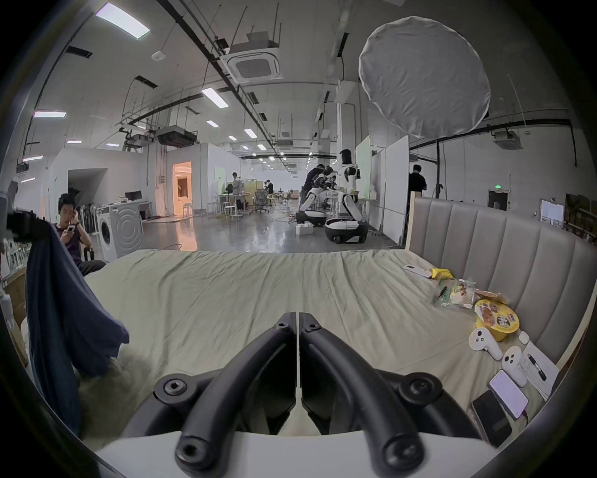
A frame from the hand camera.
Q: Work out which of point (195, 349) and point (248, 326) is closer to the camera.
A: point (195, 349)
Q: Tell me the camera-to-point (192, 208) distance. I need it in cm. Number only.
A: 606.5
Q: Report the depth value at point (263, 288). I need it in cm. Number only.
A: 62.3
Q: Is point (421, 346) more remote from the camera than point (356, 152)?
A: no
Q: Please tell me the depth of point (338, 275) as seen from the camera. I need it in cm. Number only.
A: 73.1
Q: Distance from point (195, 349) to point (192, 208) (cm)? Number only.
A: 712.7
